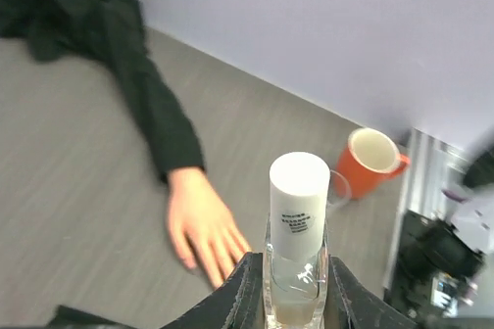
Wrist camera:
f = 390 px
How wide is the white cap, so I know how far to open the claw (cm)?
1.4 centimetres

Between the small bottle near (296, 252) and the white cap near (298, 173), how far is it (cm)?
2.6 centimetres

